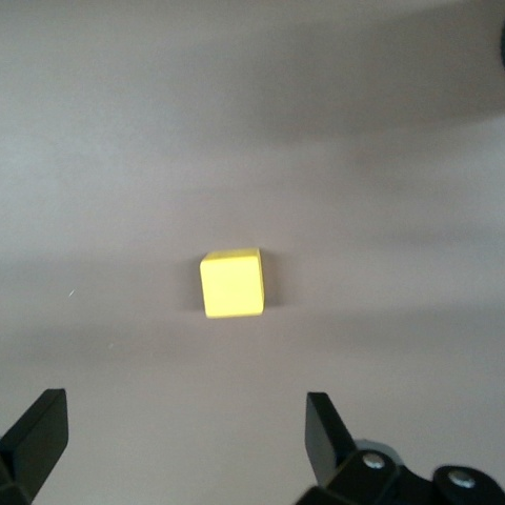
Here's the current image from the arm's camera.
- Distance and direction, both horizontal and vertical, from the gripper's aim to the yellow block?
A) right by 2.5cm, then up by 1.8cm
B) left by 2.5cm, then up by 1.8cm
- A) right by 2.5cm, then up by 1.8cm
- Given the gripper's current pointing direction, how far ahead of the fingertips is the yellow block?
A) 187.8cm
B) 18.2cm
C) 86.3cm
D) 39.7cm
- B) 18.2cm
